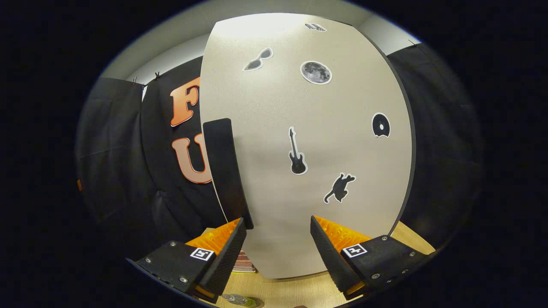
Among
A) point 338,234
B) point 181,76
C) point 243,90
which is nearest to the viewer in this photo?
point 338,234

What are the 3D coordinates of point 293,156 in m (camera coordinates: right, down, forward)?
(0.026, 0.000, 0.183)

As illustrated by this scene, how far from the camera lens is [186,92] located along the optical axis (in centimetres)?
60.4

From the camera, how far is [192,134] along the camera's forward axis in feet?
2.02

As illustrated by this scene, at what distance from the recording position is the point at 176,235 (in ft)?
1.46

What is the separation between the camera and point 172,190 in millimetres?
587

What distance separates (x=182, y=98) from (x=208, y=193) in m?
0.69

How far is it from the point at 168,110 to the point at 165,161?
0.37m

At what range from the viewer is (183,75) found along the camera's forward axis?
601 millimetres

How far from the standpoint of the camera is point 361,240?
7.4cm

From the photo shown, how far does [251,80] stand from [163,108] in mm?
880

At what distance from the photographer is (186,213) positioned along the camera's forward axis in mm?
584

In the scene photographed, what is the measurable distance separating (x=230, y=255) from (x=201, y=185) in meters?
0.77

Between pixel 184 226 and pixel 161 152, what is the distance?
20.23 inches

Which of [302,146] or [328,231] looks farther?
[302,146]

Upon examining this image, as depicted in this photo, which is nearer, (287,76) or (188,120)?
(287,76)

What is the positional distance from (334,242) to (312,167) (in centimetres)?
12.1

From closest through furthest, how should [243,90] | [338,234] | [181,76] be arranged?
[338,234], [243,90], [181,76]

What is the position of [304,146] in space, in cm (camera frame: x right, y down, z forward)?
(4.0, -1.7, 18.1)

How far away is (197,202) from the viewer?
0.69 m

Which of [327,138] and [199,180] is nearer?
[327,138]

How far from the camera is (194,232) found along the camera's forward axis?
0.55m

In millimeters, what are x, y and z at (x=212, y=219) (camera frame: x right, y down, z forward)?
(-386, 441, 703)
